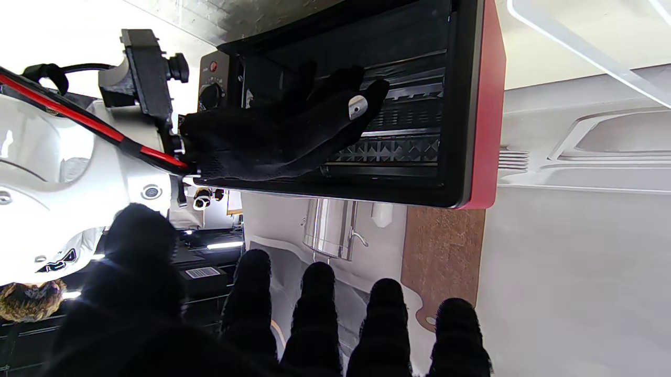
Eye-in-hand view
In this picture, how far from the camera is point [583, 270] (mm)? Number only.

400

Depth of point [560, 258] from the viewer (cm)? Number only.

41.8

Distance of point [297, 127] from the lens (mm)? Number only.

187

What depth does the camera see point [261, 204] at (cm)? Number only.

108.8

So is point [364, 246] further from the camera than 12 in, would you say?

yes

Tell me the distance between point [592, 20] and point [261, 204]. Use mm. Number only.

974

